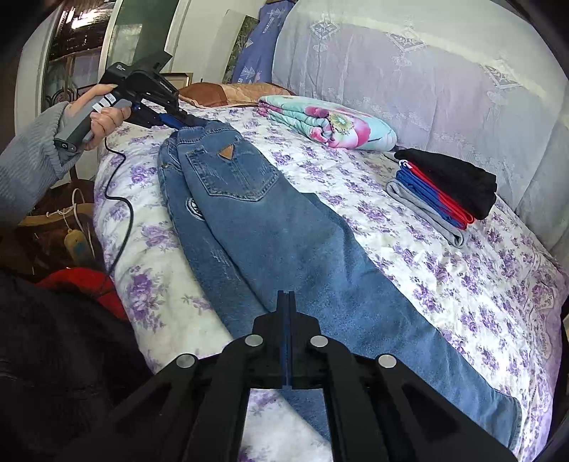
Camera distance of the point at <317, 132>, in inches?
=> roughly 23.3 inches
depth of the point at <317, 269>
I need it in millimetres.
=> roughly 200 millimetres
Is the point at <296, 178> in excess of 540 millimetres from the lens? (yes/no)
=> no
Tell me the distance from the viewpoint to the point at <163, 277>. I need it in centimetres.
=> roughly 16.6 centimetres
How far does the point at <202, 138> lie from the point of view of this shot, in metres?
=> roughly 0.293 metres
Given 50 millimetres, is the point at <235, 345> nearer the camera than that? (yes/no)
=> no
